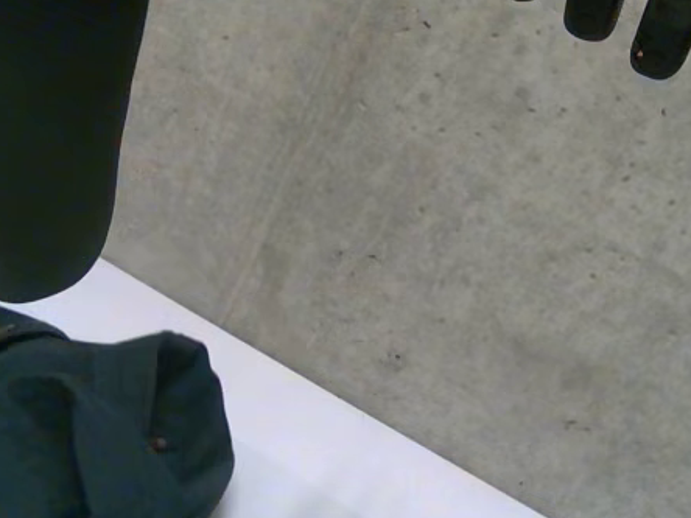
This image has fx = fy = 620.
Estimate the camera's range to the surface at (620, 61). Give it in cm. 59.1 centimeters
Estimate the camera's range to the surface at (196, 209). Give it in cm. 76.0 centimeters
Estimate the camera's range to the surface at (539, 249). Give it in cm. 64.4 centimeters
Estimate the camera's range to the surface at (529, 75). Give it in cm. 62.0 centimeters
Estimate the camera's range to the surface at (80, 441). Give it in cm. 31.9 centimeters
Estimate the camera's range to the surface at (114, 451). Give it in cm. 33.1 centimeters
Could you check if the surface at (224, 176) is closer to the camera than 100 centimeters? yes
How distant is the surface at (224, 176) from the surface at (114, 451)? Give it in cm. 45.7 centimeters
